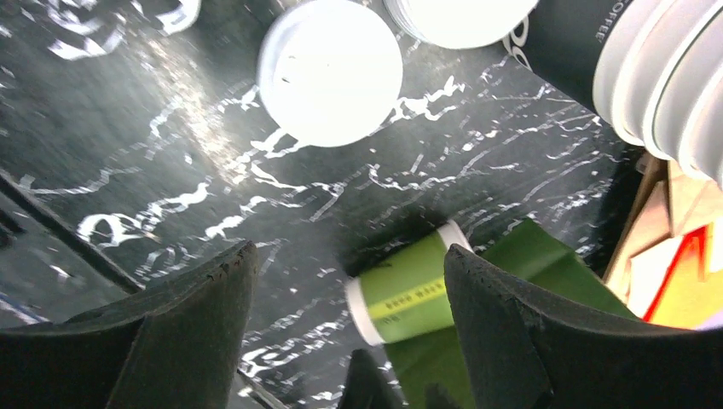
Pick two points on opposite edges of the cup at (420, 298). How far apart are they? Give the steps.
Actual size ≈ 7.4 cm
Endpoints: (394, 254), (439, 329)
Apparent size = √((439 − 394)² + (329 − 254)²) = 87 px
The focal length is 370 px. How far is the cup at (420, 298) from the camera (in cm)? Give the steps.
Distance from the camera = focal length × actual size / apparent size = 370 × 7.4 / 87 = 31.5 cm
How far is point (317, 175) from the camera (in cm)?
27.4
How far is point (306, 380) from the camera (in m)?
0.437
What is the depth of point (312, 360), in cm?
41.5
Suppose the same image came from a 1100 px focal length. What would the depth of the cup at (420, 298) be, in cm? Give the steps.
Distance from the camera = focal length × actual size / apparent size = 1100 × 7.4 / 87 = 93.6 cm
